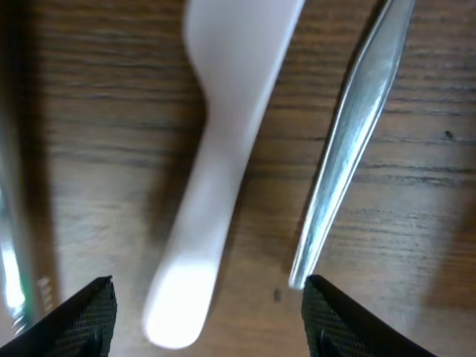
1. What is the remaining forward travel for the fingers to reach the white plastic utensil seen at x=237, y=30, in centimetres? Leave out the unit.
1.0
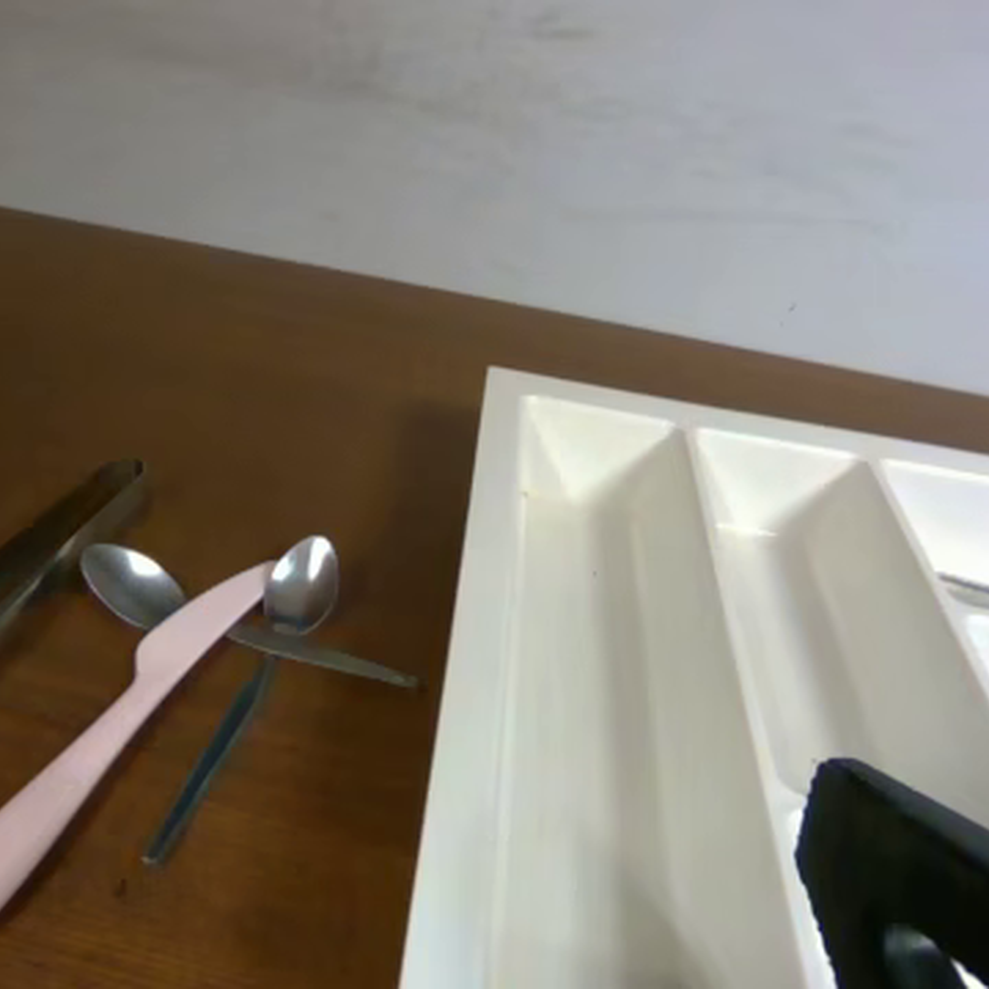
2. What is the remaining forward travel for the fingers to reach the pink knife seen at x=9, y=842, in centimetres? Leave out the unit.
11.1
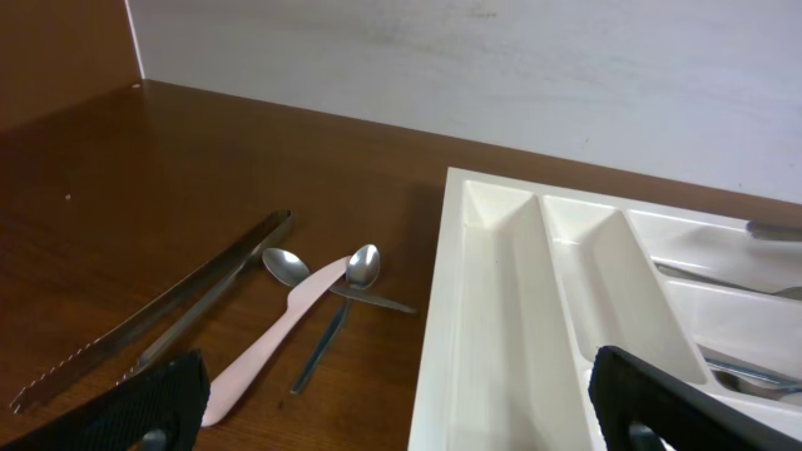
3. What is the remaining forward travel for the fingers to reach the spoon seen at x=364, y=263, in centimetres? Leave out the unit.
21.3
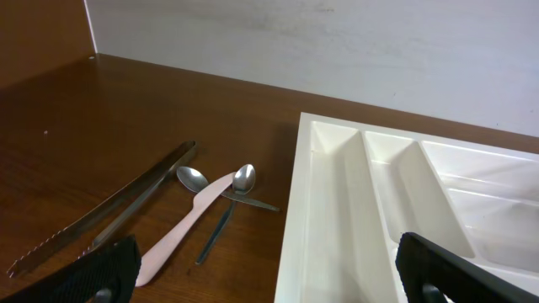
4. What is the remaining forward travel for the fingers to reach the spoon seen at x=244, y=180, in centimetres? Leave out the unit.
21.1
